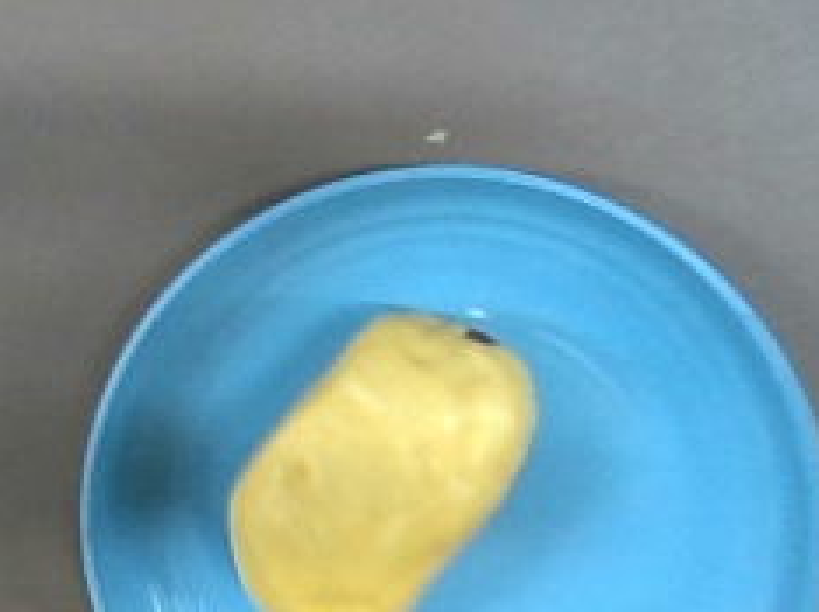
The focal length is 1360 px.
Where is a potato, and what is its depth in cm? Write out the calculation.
Position in the image: (393, 463)
Endpoints: (266, 609), (493, 343)
Size in the image = √((493 − 266)² + (609 − 343)²) = 350 px
Physical size ≈ 9.0 cm
Distance from the camera = focal length × physical size / size in the image = 1360 × 9.0 / 350 = 35.0 cm
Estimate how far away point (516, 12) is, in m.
0.35
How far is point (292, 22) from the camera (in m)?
0.36
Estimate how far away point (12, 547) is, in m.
0.40
